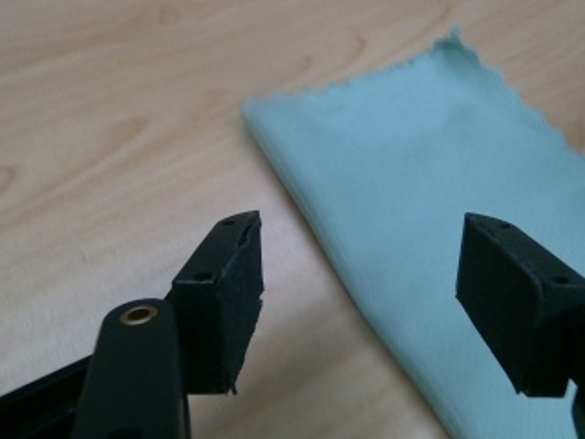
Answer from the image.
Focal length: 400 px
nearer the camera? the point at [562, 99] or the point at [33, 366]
the point at [33, 366]
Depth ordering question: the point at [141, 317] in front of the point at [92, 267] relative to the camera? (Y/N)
Y
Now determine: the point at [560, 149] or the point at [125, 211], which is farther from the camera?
the point at [560, 149]
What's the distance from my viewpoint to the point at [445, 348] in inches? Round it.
5in
